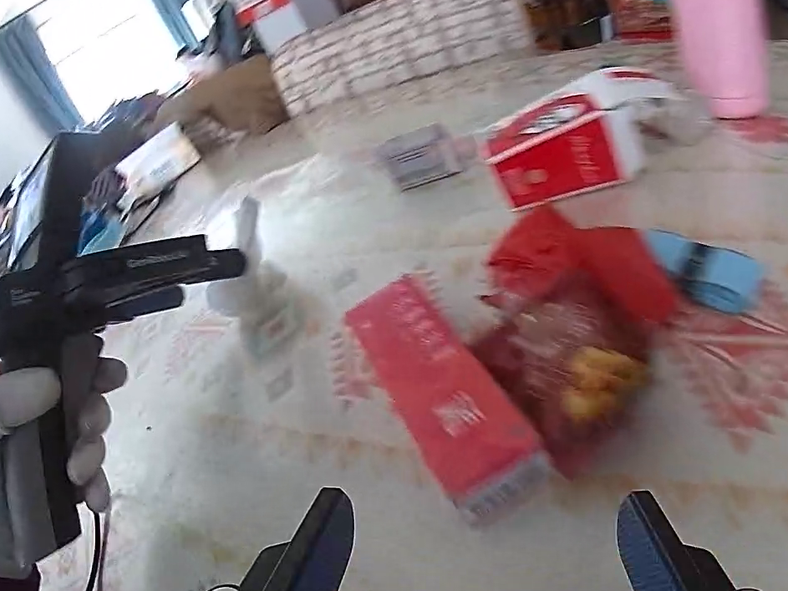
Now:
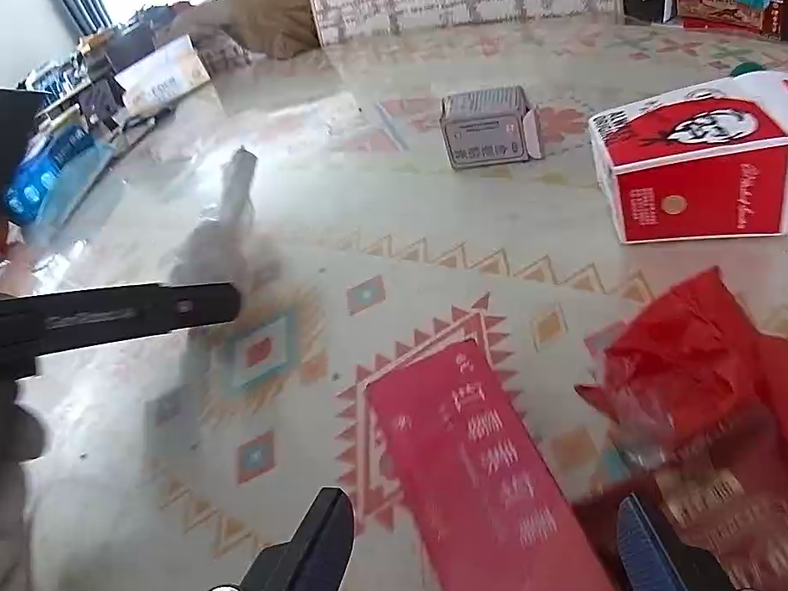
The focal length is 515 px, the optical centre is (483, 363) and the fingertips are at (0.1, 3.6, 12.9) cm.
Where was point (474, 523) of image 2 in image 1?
[408, 361]
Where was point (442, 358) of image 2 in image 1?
[388, 289]
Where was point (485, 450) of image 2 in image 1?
[414, 325]
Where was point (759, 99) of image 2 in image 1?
[587, 92]
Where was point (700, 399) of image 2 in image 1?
[544, 278]
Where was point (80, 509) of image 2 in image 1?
[149, 460]
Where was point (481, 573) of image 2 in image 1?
[409, 383]
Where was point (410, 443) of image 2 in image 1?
[371, 334]
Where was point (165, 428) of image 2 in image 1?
[210, 390]
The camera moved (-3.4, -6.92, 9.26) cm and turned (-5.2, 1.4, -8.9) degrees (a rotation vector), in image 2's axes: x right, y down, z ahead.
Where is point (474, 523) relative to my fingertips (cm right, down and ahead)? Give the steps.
Same point in image 1: (408, 361)
Lens distortion: small
Without the rotation = (408, 361) rotated by (5.2, -1.4, 8.9) degrees = (400, 301)
Parallax in y = 301 − 523 = -222 px
Pixels from centre = 301 − 363 = -62 px
Depth = (focal length × move down − pixels from centre × move ahead) / parallax = (515 × (-6.92) − (-62) × 9.26) / (-222) = (-3563.8 − (-574.12)) / (-222) = -2989.68 / (-222) = 13.5 cm
Right of the camera = (x − centre x) × depth / focal length = (474 − 483) × 13.5 / 515 = -0.2 cm
Down from the camera = (y − centre y) × depth / focal length = (523 − 363) × 13.5 / 515 = 4.2 cm
Offset = (right, down, depth) − fingertips = (-0.2, 4.2, 13.5) − (0.1, 3.6, 12.9) = (-0.3, 0.6, 0.6) cm
Is that point where the fingertips would close? yes
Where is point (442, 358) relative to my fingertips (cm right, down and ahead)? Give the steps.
Same point in image 1: (388, 289)
Lens distortion: small
Without the rotation = (388, 289) rotated by (5.2, -1.4, 8.9) degrees = (390, 225)
Parallax in y = 225 − 358 = -133 px
Pixels from centre = 225 − 363 = -138 px
Depth = (focal length × move down − pixels from centre × move ahead) / parallax = (515 × (-6.92) − (-138) × 9.26) / (-133) = (-3563.8 − (-1277.88)) / (-133) = -2285.92 / (-133) = 17.2 cm
Right of the camera = (x − centre x) × depth / focal length = (442 − 483) × 17.2 / 515 = -1.4 cm
Down from the camera = (y − centre y) × depth / focal length = (358 − 363) × 17.2 / 515 = -0.2 cm
Offset = (right, down, depth) − fingertips = (-1.4, -0.2, 17.2) − (0.1, 3.6, 12.9) = (-1.5, -3.8, 4.3) cm
Is that point where the fingertips would close? no
